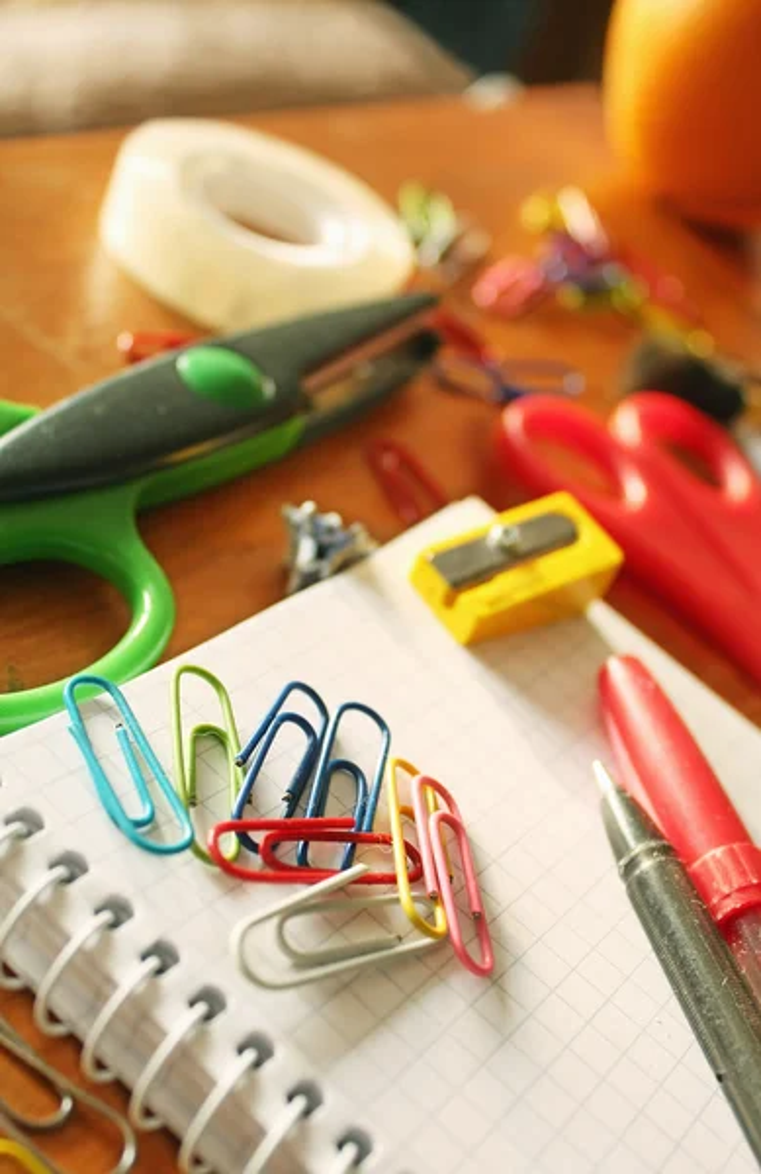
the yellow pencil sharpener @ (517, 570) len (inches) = 1
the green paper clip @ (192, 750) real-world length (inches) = 1
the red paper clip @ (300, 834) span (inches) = 1
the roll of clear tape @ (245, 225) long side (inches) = 2
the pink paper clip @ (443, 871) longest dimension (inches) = 1
